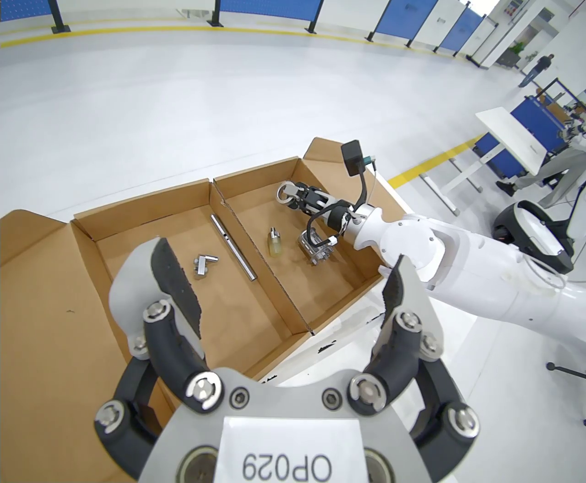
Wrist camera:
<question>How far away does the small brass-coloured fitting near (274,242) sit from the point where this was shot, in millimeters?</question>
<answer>About 428 mm</answer>
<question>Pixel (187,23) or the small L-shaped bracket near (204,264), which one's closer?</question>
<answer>The small L-shaped bracket near (204,264)</answer>
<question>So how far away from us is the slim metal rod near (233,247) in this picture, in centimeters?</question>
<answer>About 40.6 cm</answer>
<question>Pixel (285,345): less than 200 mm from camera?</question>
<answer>No</answer>
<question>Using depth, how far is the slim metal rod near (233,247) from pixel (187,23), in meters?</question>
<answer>About 2.888 m</answer>
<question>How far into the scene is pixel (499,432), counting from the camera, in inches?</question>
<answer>About 44.4 in</answer>
